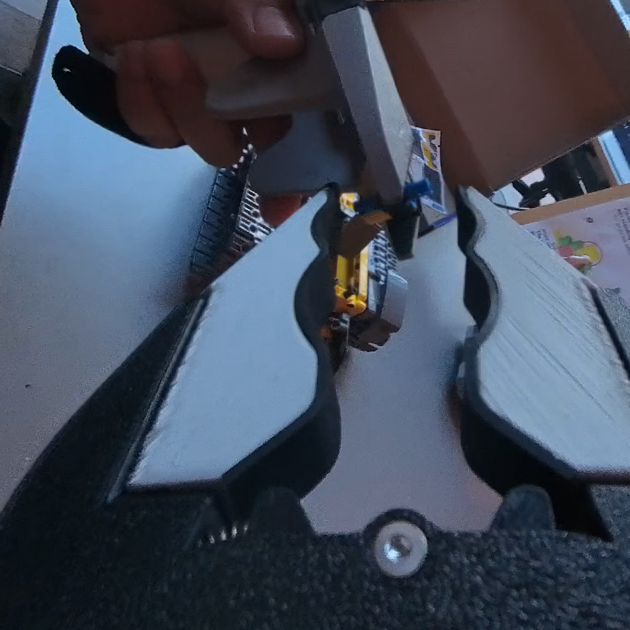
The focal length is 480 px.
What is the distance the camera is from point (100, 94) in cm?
19.8

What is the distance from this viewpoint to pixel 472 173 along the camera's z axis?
0.619 m

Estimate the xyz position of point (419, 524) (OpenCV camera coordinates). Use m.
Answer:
(0.013, 0.024, 0.060)

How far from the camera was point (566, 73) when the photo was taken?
56.7 centimetres

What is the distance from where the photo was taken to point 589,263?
19.14 inches

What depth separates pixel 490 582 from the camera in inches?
2.02

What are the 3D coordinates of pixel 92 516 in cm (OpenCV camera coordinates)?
(-2.5, 2.3, 6.9)

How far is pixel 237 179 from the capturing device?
1.238ft

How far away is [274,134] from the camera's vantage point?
197mm

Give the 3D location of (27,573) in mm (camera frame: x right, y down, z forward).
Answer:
(-30, 27, 65)

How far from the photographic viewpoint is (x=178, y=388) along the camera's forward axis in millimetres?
82

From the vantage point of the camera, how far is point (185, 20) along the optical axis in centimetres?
19.0
